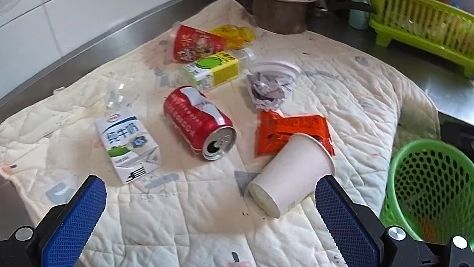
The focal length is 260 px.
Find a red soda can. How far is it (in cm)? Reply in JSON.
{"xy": [197, 123], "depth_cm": 33.7}
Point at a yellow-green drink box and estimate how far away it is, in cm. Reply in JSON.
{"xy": [211, 69], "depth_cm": 46.2}
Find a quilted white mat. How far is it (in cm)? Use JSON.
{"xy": [200, 254], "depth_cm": 25.2}
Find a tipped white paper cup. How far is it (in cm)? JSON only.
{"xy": [290, 174], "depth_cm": 26.5}
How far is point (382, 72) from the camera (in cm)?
48.8
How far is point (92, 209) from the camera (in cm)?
9.6
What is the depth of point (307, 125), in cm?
35.7
